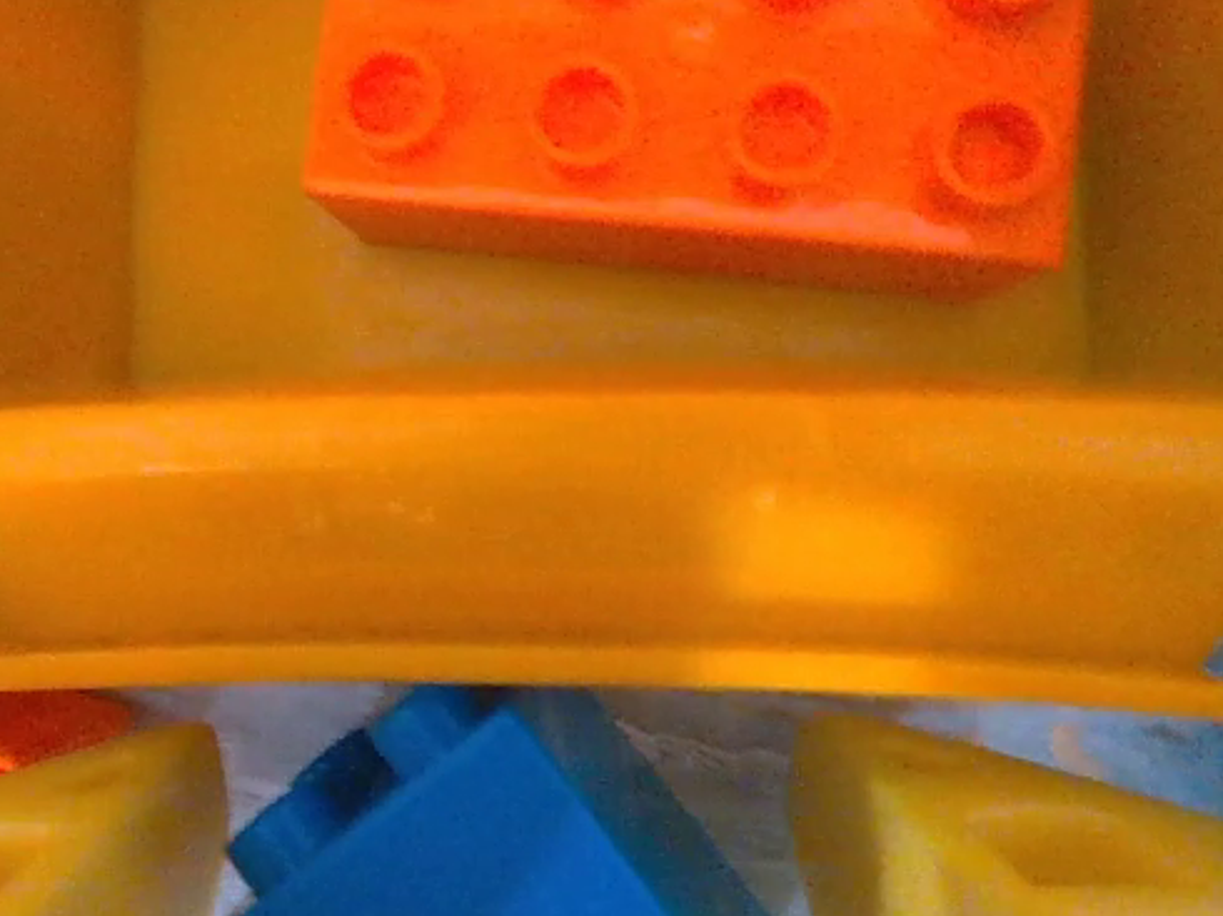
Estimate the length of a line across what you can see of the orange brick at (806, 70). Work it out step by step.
Physical size: about 6.3 cm
Edge pixels: (324, 29), (1080, 94)
Size in the image = sqrt((1080 - 324)^2 + (94 - 29)^2) = 759 px
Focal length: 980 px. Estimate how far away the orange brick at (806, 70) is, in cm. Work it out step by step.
Distance = focal length * physical size / size in the image = 980 * 6.3 / 759 = 8.1 cm
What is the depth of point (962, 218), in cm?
7.9
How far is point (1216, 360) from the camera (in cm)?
7.1
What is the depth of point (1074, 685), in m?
0.062
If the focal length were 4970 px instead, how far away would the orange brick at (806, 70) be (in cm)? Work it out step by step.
Distance = focal length * physical size / size in the image = 4970 * 6.3 / 759 = 41.3 cm
